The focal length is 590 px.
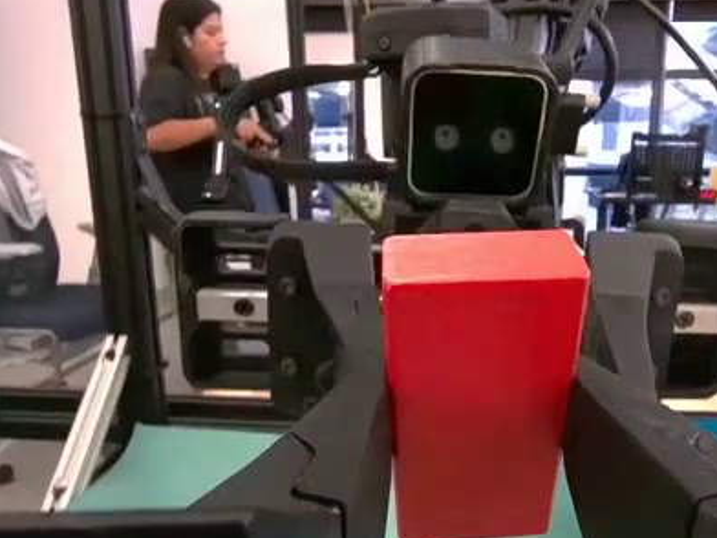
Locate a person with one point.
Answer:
[202,90]

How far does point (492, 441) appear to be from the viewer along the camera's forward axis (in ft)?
0.310

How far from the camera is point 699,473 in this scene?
0.060 m

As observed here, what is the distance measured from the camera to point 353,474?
65 mm

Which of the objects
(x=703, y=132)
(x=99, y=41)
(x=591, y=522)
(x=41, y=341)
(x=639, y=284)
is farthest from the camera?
(x=703, y=132)

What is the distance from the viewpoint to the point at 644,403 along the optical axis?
0.263 feet

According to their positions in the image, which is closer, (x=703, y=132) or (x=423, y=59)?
(x=423, y=59)

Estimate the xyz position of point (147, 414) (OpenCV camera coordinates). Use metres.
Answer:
(-0.196, 0.137, 0.581)

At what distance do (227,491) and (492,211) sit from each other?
146mm

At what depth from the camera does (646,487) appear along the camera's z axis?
0.218ft

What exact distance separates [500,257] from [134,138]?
0.510 metres

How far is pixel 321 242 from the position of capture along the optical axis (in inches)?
6.67

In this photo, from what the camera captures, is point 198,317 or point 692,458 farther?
point 198,317

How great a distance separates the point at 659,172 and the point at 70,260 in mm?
3100

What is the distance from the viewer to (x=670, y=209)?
3371mm

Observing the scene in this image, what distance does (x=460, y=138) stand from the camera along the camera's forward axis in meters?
0.185

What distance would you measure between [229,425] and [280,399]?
1.417ft

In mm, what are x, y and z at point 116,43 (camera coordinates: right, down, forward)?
(-193, -182, 510)
